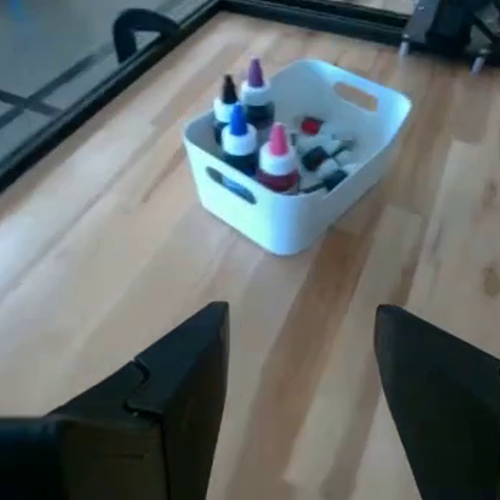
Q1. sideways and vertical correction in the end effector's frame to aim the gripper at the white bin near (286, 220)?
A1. Right: 0.5 cm and down: 5.9 cm.

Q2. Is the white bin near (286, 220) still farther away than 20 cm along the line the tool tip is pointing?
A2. Yes.

